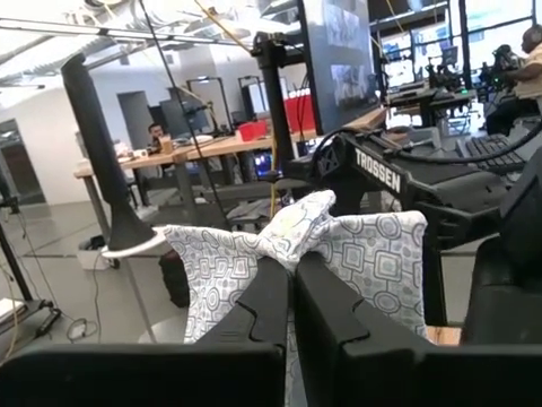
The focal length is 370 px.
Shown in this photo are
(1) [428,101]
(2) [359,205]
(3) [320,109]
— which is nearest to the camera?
(2) [359,205]

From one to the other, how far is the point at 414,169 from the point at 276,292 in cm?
32.4

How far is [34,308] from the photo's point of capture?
2.739m

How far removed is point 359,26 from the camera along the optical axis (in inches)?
48.72

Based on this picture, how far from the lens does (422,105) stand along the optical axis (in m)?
2.789

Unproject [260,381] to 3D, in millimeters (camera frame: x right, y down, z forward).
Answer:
(-1, 17, 35)

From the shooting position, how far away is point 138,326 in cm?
239.9

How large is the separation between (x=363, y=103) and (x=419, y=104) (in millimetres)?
1817

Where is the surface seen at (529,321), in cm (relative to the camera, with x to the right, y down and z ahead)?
(14.5, 6.7, 20.8)

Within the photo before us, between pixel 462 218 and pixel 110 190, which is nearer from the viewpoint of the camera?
pixel 462 218

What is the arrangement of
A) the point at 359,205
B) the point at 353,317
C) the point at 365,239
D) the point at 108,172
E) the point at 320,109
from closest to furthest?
1. the point at 353,317
2. the point at 365,239
3. the point at 359,205
4. the point at 320,109
5. the point at 108,172

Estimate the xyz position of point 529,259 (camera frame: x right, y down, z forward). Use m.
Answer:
(0.165, 0.036, 0.236)

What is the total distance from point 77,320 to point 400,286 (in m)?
3.012

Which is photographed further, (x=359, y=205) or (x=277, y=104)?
(x=277, y=104)

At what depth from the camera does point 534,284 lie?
0.780ft

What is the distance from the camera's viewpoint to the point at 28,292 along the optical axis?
2806 mm

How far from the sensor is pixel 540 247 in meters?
0.228

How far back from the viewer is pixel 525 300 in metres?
0.222

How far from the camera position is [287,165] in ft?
3.536

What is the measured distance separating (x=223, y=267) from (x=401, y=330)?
2.59 inches

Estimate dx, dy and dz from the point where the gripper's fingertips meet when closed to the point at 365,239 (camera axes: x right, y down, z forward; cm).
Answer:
(2.2, -0.9, 0.1)

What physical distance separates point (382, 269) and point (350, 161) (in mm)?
361

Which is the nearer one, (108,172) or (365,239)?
(365,239)

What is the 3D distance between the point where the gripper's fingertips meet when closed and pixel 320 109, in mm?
828

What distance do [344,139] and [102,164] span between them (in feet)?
5.360

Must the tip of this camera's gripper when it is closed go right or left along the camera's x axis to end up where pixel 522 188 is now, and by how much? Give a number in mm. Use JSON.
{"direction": "right", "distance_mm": 158}

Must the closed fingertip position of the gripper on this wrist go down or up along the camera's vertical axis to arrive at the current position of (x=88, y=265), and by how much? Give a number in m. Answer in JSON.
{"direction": "down", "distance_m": 0.578}
